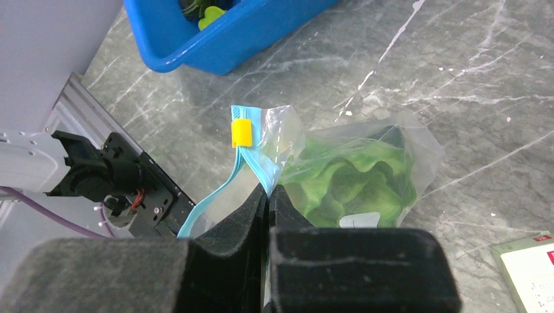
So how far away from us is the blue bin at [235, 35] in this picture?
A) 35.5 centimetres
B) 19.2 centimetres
A
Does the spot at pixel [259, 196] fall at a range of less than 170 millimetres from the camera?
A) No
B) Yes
B
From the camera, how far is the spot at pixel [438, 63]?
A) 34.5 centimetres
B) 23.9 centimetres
A
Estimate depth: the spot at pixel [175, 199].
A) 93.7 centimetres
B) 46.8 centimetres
B
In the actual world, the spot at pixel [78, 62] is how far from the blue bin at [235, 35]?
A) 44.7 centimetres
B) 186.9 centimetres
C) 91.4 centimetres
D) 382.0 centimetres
A
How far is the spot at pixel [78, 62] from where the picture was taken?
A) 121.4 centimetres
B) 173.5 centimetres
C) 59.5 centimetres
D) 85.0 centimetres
C
